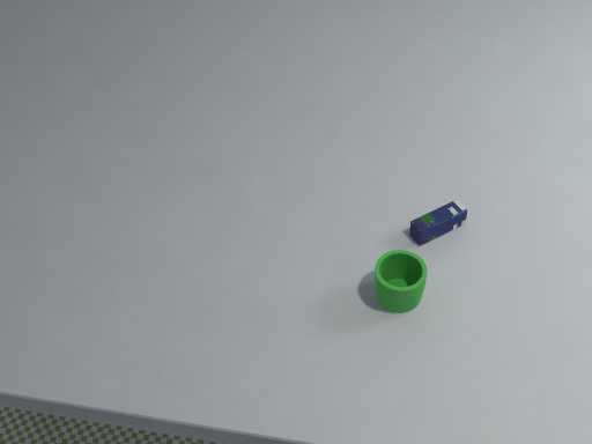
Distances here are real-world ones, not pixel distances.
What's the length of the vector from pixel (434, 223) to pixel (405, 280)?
0.075m

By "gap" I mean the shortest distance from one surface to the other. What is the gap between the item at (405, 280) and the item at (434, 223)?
0.047m

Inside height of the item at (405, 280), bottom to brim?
0.039m

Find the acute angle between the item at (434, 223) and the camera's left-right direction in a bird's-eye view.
30°

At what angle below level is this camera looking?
48°

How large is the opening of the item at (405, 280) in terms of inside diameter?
0.045m

